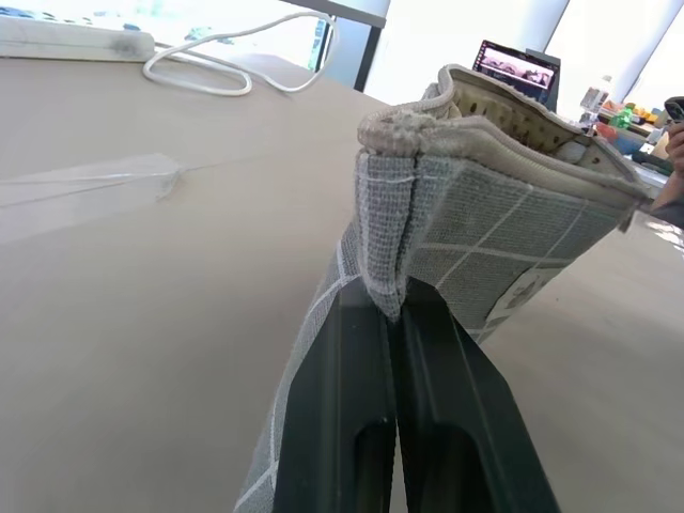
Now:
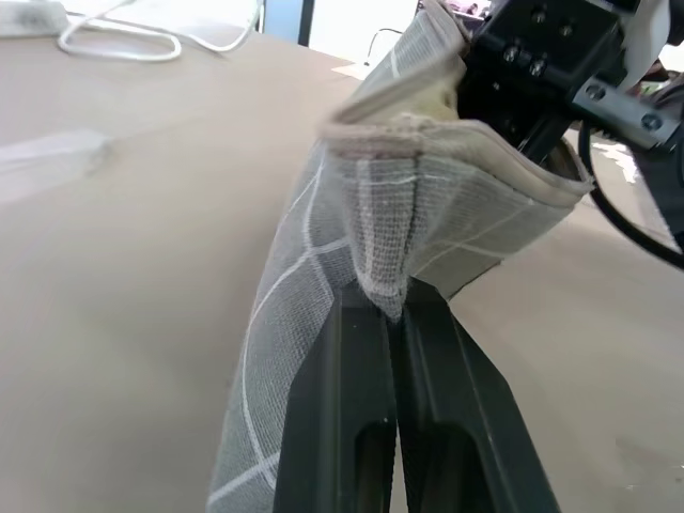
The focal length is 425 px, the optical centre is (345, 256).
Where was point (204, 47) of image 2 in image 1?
[273, 86]
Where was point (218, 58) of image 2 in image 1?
[284, 98]
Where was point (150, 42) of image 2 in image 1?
[224, 76]
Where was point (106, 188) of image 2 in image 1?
[176, 216]
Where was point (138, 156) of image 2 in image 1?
[207, 187]
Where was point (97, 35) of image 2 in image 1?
[177, 66]
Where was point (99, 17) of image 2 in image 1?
[183, 50]
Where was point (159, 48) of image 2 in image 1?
[232, 83]
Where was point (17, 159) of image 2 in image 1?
[98, 178]
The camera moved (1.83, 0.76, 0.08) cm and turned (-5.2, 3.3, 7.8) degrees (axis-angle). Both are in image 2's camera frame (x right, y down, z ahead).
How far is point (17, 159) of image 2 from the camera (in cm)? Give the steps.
Match in image 1: (98, 178)
Lens distortion: too large to triangulate
Estimated depth ≈ 23.7 cm
